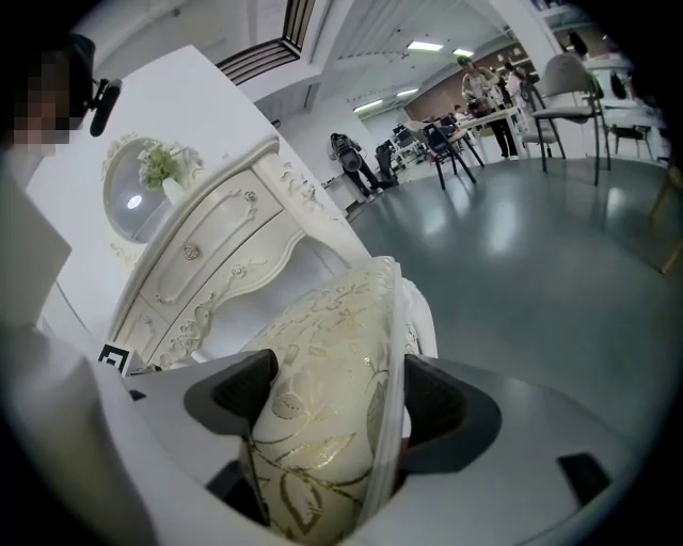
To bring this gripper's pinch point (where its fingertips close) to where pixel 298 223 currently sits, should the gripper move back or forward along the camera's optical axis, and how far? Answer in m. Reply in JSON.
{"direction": "forward", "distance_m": 0.239}

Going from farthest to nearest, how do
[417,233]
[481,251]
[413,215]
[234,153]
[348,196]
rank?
[348,196] → [413,215] → [417,233] → [481,251] → [234,153]

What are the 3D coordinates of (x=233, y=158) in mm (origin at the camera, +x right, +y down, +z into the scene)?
(-210, -231, 242)

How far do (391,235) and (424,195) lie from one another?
2.457 feet

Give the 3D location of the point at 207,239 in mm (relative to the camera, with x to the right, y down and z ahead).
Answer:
(-261, -71, 263)

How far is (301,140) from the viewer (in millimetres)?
2732

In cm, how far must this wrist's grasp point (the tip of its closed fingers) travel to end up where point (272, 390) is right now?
4.5

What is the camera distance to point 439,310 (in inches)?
24.29

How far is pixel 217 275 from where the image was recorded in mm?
290

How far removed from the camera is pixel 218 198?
252 mm

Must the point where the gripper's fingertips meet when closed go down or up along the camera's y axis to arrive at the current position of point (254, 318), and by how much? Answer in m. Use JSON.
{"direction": "down", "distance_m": 0.173}

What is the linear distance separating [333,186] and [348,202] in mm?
463

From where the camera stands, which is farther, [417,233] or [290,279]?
[417,233]

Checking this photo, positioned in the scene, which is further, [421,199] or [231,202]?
[421,199]

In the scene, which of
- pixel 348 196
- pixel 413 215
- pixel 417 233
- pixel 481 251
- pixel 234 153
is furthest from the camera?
pixel 348 196

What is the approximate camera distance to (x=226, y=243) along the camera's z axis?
0.279 meters

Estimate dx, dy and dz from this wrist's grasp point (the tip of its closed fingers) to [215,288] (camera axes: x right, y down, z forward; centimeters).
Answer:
(-26.0, -2.4, 18.9)

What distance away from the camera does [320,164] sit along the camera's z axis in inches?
117.21

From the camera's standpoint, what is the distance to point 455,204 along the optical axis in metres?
1.082

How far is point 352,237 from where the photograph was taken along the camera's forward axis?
1.234ft

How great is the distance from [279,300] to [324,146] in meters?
3.585

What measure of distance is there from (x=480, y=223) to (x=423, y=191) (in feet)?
3.734

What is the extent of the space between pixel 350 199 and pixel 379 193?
645 mm

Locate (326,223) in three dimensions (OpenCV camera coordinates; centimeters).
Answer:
(-3.0, -11.7, 35.3)

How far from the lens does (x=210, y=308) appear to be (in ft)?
0.994

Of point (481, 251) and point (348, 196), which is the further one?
point (348, 196)

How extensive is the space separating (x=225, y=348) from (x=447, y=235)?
1.500 metres
